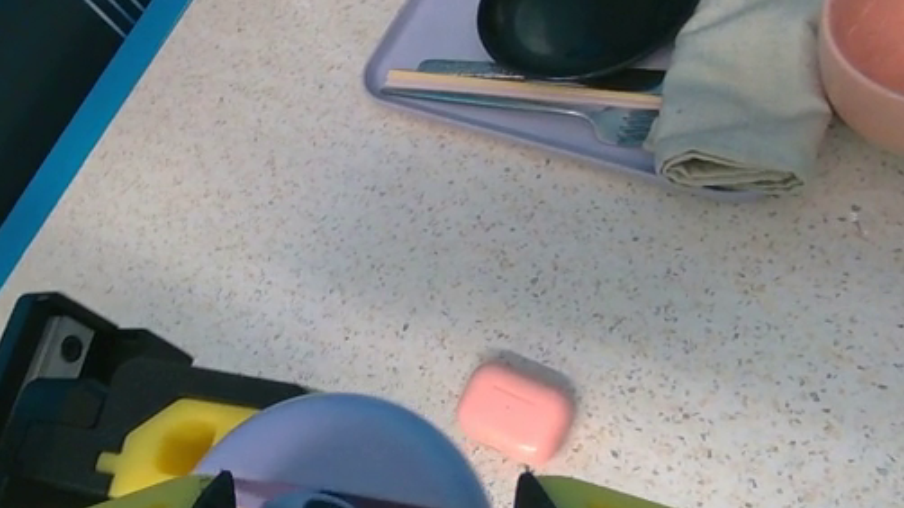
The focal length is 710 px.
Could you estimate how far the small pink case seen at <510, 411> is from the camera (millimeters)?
377 mm.

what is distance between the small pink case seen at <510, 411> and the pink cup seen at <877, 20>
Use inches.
11.1 in.

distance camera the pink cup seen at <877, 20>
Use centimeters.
36.4 cm.

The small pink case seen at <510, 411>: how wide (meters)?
0.057 m.

